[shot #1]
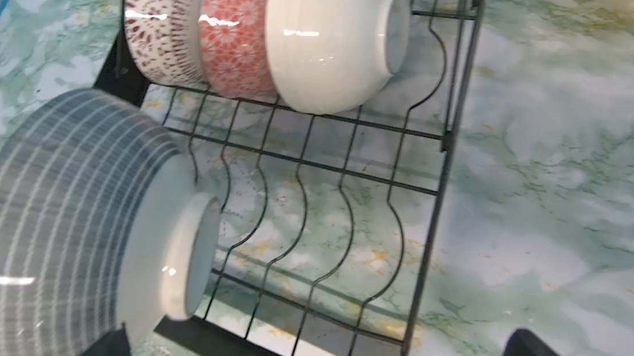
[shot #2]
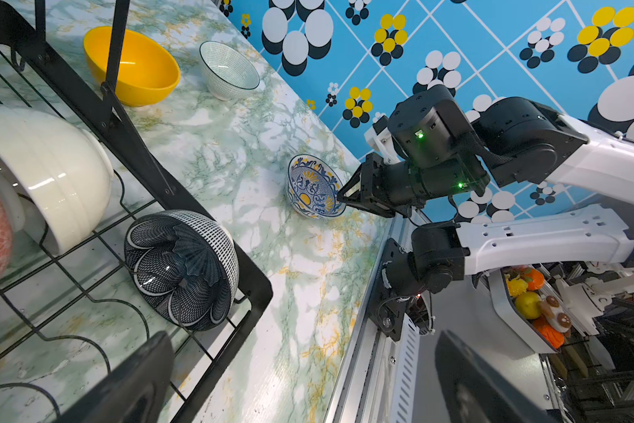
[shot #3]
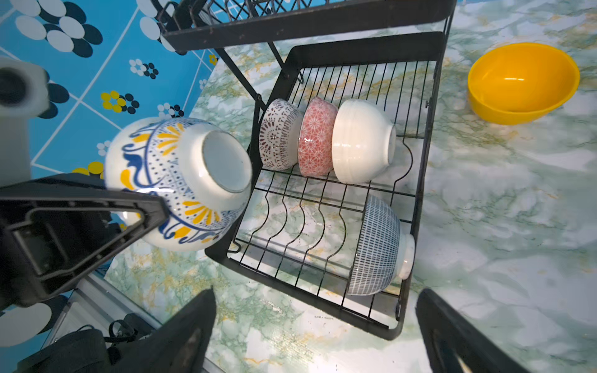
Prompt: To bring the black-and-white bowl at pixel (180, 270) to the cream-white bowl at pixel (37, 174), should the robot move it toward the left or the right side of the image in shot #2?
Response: left

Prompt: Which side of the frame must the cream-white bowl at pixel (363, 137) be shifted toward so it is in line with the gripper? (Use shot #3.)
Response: left

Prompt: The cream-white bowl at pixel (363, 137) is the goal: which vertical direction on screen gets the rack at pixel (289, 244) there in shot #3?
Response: up

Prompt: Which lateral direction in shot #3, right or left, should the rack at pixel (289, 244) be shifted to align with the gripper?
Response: right

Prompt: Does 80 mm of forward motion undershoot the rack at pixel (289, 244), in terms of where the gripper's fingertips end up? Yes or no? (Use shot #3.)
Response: yes

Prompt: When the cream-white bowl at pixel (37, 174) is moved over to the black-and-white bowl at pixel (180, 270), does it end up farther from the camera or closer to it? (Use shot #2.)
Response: farther

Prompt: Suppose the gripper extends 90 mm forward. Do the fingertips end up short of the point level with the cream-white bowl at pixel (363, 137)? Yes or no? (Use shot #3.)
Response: yes

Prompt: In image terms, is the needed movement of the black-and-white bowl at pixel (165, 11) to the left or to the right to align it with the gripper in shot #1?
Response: right

